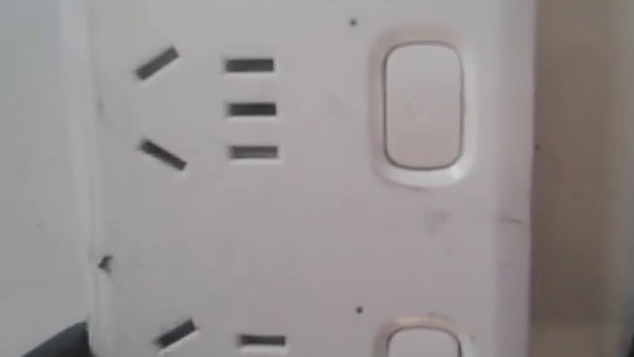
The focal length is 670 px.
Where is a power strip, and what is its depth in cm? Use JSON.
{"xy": [298, 237], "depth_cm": 9.5}
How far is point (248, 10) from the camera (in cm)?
9.1
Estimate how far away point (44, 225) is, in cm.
14.6
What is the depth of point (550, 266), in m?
0.128
